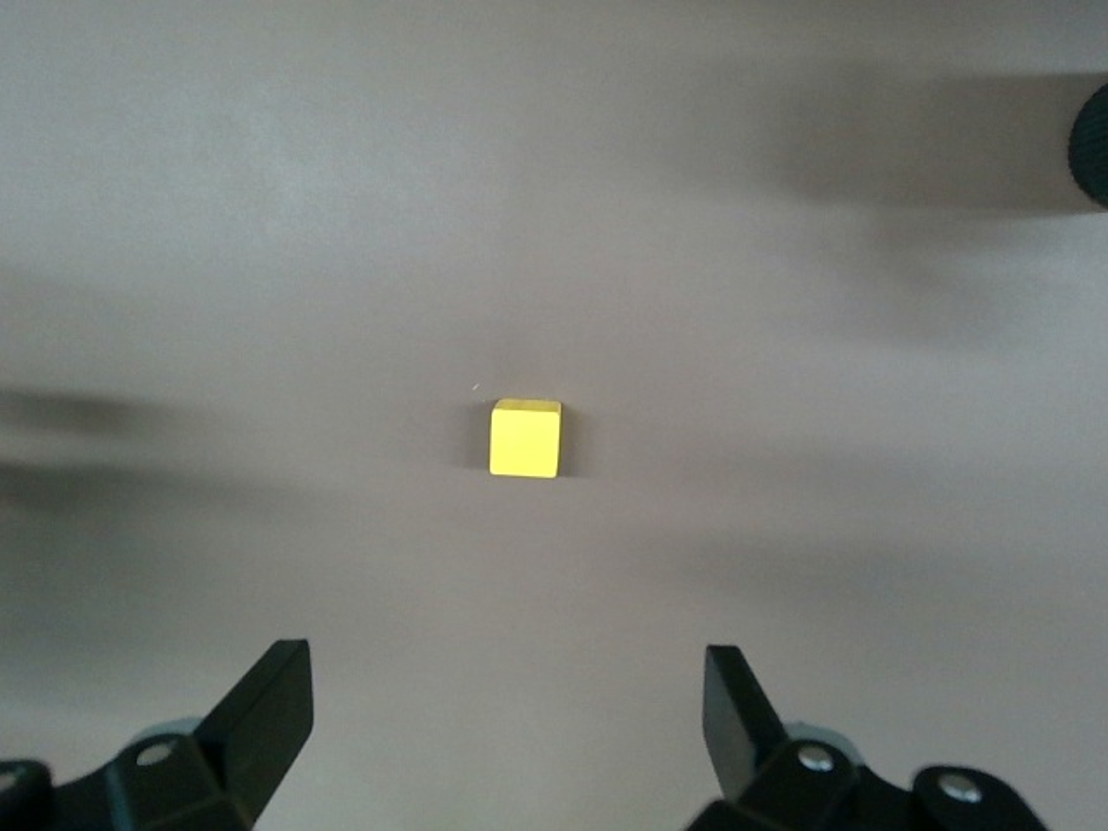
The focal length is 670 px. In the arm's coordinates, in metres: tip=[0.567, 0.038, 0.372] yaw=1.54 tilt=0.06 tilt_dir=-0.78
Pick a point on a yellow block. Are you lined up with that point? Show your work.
Yellow block: at (525, 438)
Spot straight below the gripper: (558, 428)
Offset right in the image ≈ -0.025 m
Offset up in the image ≈ -0.008 m
Image right, in the arm's axes = (cos(yaw), sin(yaw)) = (cos(1.54), sin(1.54)) = (0.031, 1.000)
Image up, in the arm's axes = (-sin(yaw), cos(yaw)) = (-1.000, 0.031)
Move = offset right × image right + offset up × image up = -0.025 × (0.031, 1.000) + (-0.008) × (-1.000, 0.031) = (0.007, -0.025) m
Target = tip + move = (0.567, 0.038) + (0.007, -0.025) = (0.574, 0.013) m
Distance to move = √(0.007² + (-0.025)²) = 0.026 m
Lined up (within 0.02 m)? 0.026 ≥ 0.02, so no
